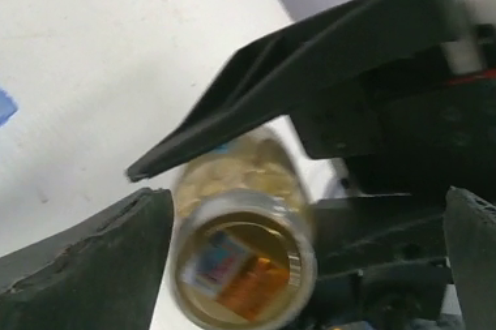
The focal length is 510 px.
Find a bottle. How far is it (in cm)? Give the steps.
Position in the image: (243, 264)
Endpoints: (175, 231), (312, 231)
Size in pixels = 312 − 175 = 137 px
Actual size ≈ 3.8 cm
Distance from the camera = focal length × actual size / size in pixels = 510 × 3.8 / 137 = 14.1 cm
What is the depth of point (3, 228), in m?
0.29
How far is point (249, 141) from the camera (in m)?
0.18
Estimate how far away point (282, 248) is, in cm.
14.1
